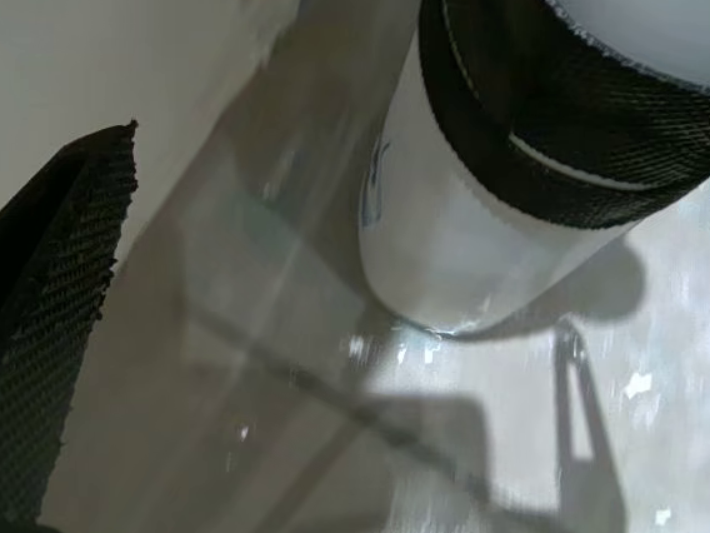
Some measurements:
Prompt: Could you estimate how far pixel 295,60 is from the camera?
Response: 259 mm

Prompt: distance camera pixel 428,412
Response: 235 mm

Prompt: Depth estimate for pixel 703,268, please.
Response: 248 mm

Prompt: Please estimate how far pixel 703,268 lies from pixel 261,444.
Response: 144 mm

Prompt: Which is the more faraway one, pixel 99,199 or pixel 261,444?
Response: Pixel 261,444

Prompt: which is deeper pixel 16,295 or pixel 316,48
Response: Pixel 316,48

